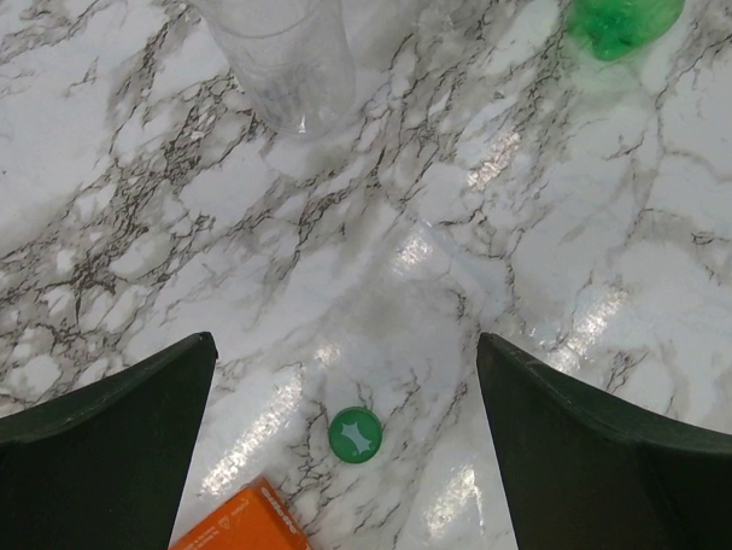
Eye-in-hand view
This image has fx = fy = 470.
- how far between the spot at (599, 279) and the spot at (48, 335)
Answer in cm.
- About 33.1 cm apart.
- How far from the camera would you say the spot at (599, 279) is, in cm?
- Maybe 28.0 cm.
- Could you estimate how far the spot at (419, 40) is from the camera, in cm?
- It's about 31.2 cm away.
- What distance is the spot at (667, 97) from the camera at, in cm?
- The camera is 30.1 cm from the spot at (667, 97).
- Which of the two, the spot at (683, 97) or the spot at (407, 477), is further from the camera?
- Looks like the spot at (683, 97).
